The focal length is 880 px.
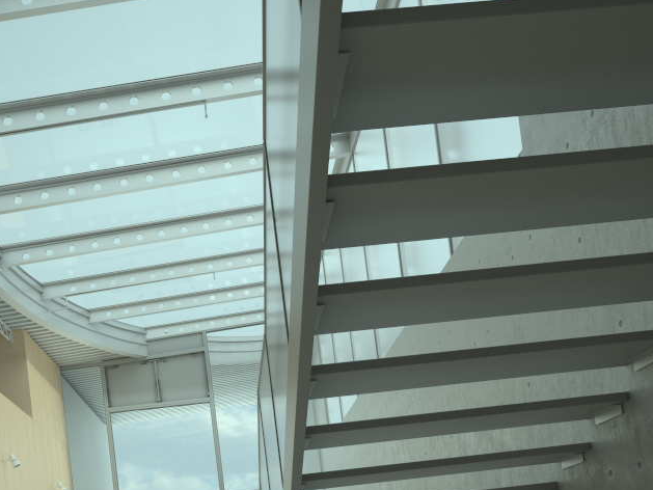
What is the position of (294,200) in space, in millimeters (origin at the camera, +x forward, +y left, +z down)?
(3024, 105, -129)

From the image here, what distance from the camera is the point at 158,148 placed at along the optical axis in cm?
1045

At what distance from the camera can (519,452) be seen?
176 inches

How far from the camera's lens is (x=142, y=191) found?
1138cm

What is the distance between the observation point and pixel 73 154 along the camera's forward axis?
10119 mm

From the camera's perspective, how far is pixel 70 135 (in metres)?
9.74

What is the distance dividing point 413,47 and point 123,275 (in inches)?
470

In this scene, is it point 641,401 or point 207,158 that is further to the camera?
point 207,158

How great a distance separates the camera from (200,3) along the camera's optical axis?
8279 mm

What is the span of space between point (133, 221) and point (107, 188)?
5.04 ft

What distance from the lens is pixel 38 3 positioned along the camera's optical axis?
7.47 m

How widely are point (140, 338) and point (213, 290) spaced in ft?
7.20

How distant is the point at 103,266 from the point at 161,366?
3.94 metres

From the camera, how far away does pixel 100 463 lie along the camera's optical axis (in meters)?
16.1

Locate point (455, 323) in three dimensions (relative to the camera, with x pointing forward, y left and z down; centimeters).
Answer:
(695, -98, 58)

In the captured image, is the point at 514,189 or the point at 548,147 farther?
the point at 548,147

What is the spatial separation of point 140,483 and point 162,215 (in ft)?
20.2

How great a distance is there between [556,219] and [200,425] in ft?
46.2

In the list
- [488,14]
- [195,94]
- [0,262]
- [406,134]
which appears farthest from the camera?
[0,262]

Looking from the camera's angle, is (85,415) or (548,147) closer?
(548,147)

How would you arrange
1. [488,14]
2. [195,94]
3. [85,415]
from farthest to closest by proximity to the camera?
[85,415], [195,94], [488,14]

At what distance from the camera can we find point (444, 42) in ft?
8.03

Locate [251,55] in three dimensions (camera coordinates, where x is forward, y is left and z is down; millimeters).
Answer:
(9177, 709, -1653)
